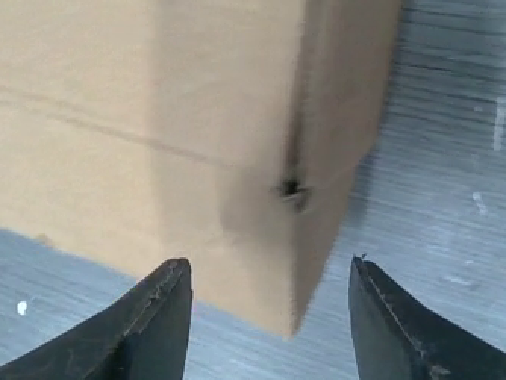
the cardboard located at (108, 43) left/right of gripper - Left.
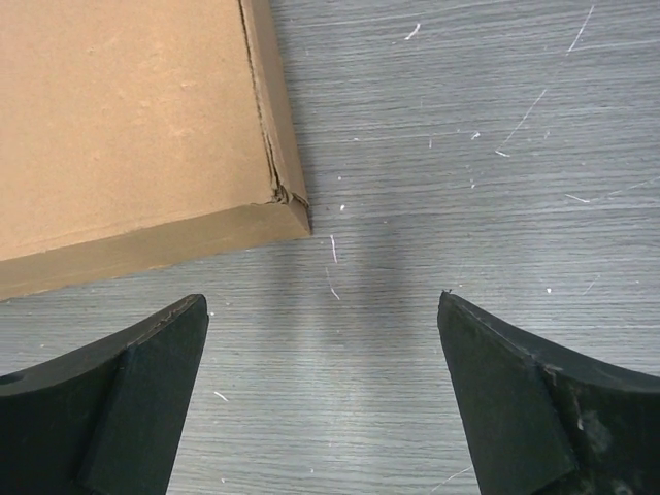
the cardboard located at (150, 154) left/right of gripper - Left.
